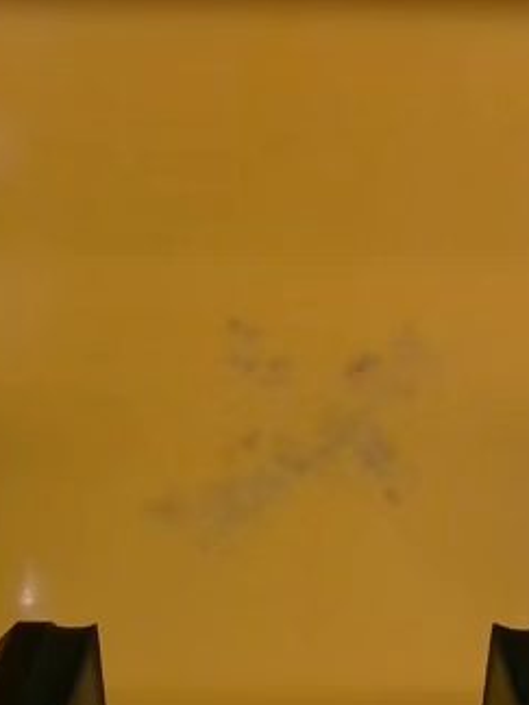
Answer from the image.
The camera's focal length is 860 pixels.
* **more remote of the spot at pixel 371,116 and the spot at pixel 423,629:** the spot at pixel 423,629
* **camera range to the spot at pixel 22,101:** 223 mm
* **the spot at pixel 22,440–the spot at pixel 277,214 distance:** 101 mm
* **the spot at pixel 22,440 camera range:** 261 mm
